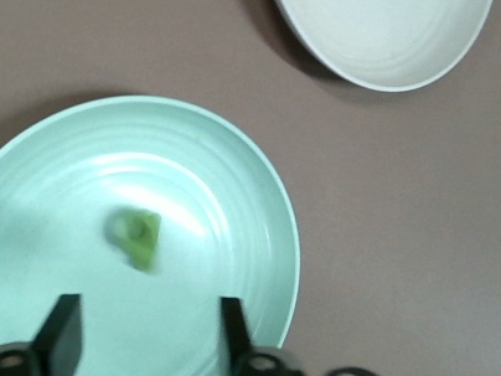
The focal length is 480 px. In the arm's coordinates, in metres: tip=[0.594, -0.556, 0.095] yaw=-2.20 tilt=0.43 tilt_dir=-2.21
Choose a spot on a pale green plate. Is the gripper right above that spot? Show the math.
Pale green plate: pixel (20, 242)
Spot straight below the gripper: (84, 261)
Offset right in the picture ≈ -0.031 m
Offset up in the picture ≈ 0.013 m
Picture right, in the arm's axes = (cos(yaw), sin(yaw)) = (cos(-2.20), sin(-2.20)) = (-0.589, -0.808)
Picture up, in the arm's axes = (-sin(yaw), cos(yaw)) = (0.808, -0.589)
Move = offset right × picture right + offset up × picture up = -0.031 × (-0.589, -0.808) + 0.013 × (0.808, -0.589) = (0.029, 0.017) m
Target = tip + move = (0.594, -0.556) + (0.029, 0.017) = (0.623, -0.539) m
Distance to move = √(0.029² + 0.017²) = 0.034 m
Lined up (within 0.02 m)? 0.034 ≥ 0.02, so no
